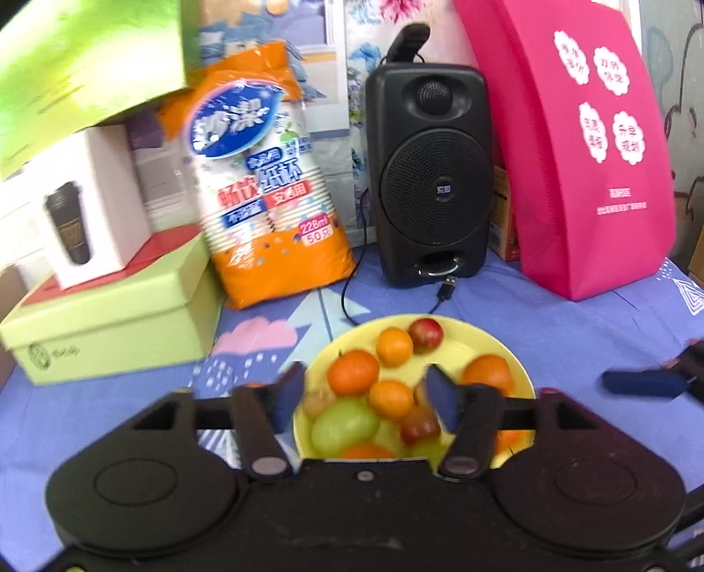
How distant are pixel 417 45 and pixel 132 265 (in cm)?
36.4

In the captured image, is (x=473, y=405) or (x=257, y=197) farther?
(x=257, y=197)

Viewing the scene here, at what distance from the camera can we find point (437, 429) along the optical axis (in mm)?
197

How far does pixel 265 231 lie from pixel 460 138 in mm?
207

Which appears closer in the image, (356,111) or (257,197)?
(257,197)

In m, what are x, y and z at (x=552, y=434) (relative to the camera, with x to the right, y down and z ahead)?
(0.045, 0.035, 0.064)

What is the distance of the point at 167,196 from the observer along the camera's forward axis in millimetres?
338

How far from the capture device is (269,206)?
0.997 ft

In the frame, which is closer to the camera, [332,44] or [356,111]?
[332,44]

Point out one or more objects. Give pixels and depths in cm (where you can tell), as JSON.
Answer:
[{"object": "pink bag", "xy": [581, 145], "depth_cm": 26.3}, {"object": "loose cable", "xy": [447, 291]}, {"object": "black speaker", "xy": [434, 176], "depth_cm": 28.5}, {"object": "yellow plate", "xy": [458, 354], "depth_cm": 27.1}]

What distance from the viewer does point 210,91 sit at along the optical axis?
24.1 cm

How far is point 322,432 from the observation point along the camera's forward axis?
0.20 meters

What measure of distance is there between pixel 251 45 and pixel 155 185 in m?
0.20

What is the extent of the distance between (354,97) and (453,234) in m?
0.20

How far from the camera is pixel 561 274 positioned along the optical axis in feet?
0.94

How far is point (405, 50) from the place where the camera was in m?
0.28

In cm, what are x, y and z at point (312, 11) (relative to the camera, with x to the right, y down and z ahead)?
(-5.8, -31.5, 26.7)

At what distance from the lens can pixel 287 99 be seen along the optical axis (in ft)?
0.94
